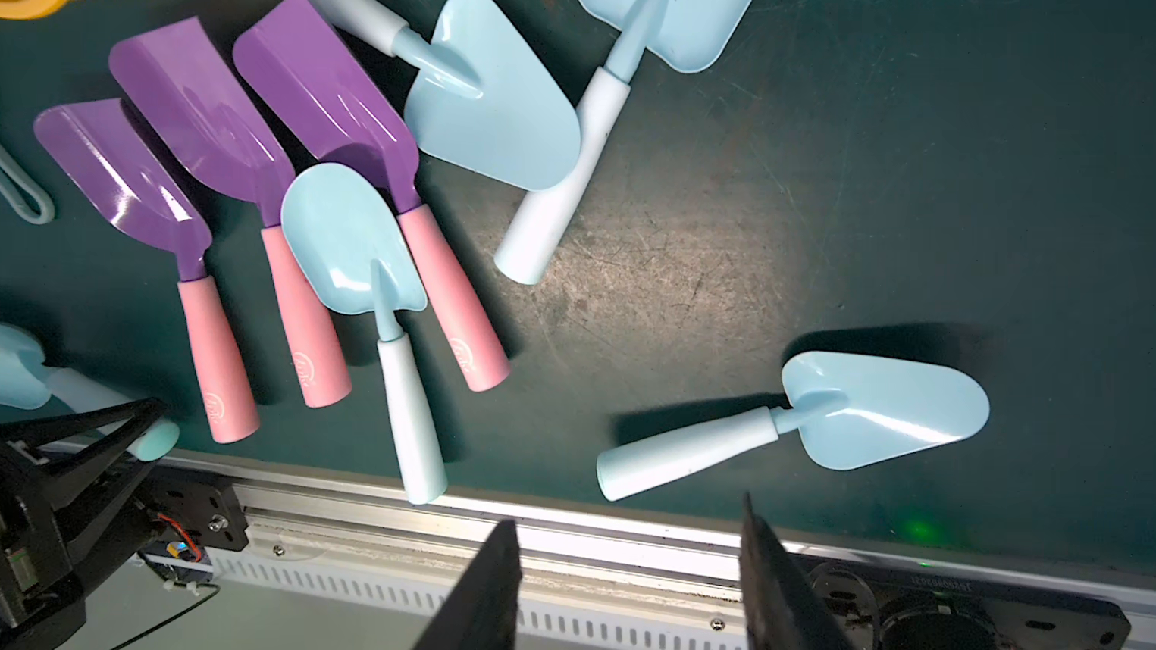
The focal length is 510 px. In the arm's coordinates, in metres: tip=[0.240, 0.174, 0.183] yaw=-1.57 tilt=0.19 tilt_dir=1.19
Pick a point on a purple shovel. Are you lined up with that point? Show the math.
Purple shovel: pixel (86, 134)
Where the gripper would land: (686, 236)
Error right in the picture ~ -0.321 m
Error up in the picture ~ 0.038 m
Picture right, in the arm's axes = (cos(yaw), sin(yaw)) = (cos(-1.57), sin(-1.57)) = (0.001, -1.000)
Picture up, in the arm's axes = (-sin(yaw), cos(yaw)) = (1.000, 0.001)
Move = error right * picture right + error up * picture up = -0.321 * (0.001, -1.000) + 0.038 * (1.000, 0.001) = (0.038, 0.321) m
New position = tip + move = (0.240, 0.174) + (0.038, 0.321) = (0.278, 0.495) m
Length of the move = sqrt(0.038**2 + 0.321**2) = 0.323 m
Lined up (within 0.02 m)? 0.323 >= 0.02, so no
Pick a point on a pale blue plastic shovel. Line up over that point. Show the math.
Pale blue plastic shovel: pixel (874, 409)
Where the gripper would land: (686, 236)
Error right in the picture ~ 0.100 m
Error up in the picture ~ -0.076 m
Picture right, in the arm's axes = (cos(yaw), sin(yaw)) = (cos(-1.57), sin(-1.57)) = (0.001, -1.000)
Picture up, in the arm's axes = (-sin(yaw), cos(yaw)) = (1.000, 0.001)
Move = error right * picture right + error up * picture up = 0.100 * (0.001, -1.000) + (-0.076) * (1.000, 0.001) = (-0.076, -0.100) m
New position = tip + move = (0.240, 0.174) + (-0.076, -0.100) = (0.164, 0.074) m
Length of the move = sqrt((-0.076)**2 + (-0.100)**2) = 0.126 m
Lined up to begin with (within 0.02 m)? 0.126 >= 0.02, so no
